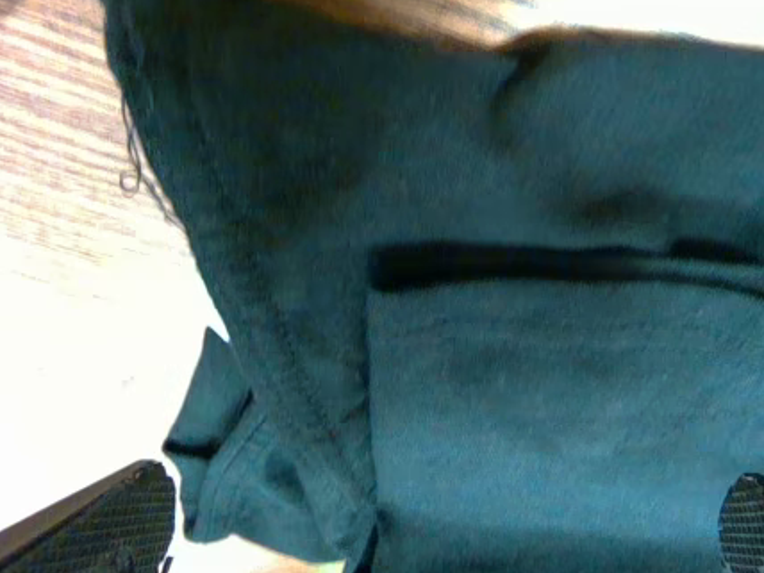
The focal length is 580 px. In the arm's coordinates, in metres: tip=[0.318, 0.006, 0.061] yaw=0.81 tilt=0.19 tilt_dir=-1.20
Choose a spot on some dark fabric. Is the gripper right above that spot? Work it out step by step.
Dark fabric: at (611, 270)
Spot straight below the gripper: (471, 262)
Gap right in the image ≈ 0.036 m
Gap up in the image ≈ 0.000 m
Image right, in the arm's axes = (cos(yaw), sin(yaw)) = (cos(0.81), sin(0.81)) = (0.689, 0.724)
Image up, in the arm's axes = (-sin(yaw), cos(yaw)) = (-0.724, 0.689)
Move = gap right * image right + gap up * image up = 0.036 * (0.689, 0.724) + 0.000 * (-0.724, 0.689) = (0.025, 0.026) m
Goal = tip + move = (0.318, 0.006) + (0.025, 0.026) = (0.343, 0.032) m
Length of the move = sqrt(0.025^2 + 0.026^2) = 0.036 m
Lined up (within 0.02 m)? 0.036 >= 0.02, so no
